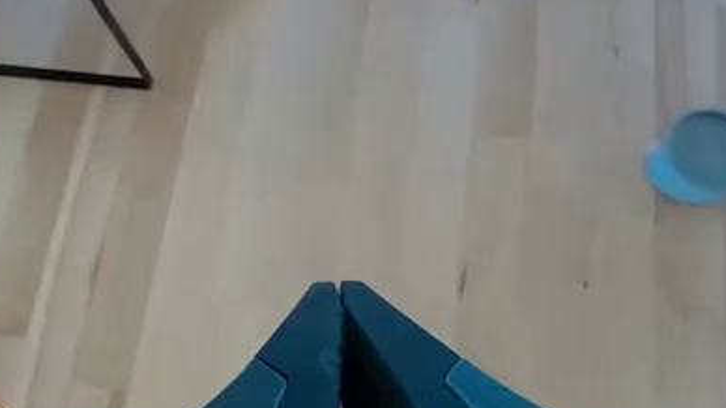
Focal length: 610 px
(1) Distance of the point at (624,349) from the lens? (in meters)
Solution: ~0.463 meters
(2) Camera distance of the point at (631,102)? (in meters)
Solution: ~0.519 meters
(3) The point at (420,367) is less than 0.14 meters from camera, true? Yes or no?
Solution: yes
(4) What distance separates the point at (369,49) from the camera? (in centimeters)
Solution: ~52.9 centimeters
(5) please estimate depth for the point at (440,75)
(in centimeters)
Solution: ~52.3 centimeters
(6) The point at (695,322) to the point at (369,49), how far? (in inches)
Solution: ~12.7 inches
